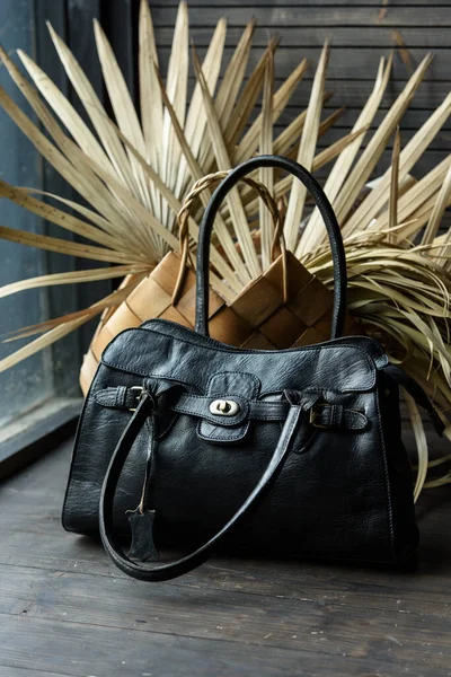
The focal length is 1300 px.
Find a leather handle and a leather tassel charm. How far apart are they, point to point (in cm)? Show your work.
Leather handle: at (217, 537), depth ≈ 129.2 cm
Leather tassel charm: at (142, 536), depth ≈ 138.7 cm
Offset across the image ≈ 8.1 cm
Depth offset = 138.7 − 129.2 = 9.5 cm
Distance = √(offset across the image² + depth offset²) = √(8.1² + 9.5²) = 12.5 cm
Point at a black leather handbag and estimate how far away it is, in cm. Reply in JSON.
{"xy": [246, 440], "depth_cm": 138.3}
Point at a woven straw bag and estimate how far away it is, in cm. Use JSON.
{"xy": [236, 321], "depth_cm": 155.6}
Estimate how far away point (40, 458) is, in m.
1.838
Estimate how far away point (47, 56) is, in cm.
203.0
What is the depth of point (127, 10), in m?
2.085
